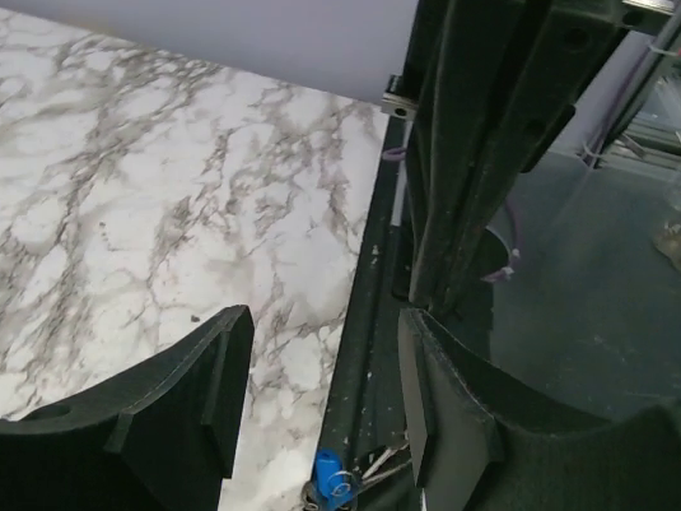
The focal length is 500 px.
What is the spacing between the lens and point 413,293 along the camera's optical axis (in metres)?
0.211

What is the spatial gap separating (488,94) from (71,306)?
0.431 metres

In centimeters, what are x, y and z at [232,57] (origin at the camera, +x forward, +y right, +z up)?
(79.6, -17.3, 31.5)

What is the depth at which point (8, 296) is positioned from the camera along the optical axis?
1.501ft

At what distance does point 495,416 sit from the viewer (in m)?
0.070

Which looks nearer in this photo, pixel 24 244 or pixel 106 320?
pixel 106 320

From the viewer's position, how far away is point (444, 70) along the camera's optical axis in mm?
167

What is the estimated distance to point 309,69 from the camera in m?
0.787

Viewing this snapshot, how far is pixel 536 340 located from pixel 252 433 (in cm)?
31.1

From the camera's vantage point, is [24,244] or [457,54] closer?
[457,54]

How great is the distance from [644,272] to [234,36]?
0.675 metres

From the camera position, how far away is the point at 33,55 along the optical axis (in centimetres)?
71.0

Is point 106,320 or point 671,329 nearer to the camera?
point 106,320

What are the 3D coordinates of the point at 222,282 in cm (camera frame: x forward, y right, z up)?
(51.0, -12.1, -2.7)

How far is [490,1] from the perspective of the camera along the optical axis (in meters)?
0.148

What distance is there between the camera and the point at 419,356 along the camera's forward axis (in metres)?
0.120

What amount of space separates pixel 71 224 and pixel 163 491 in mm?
514
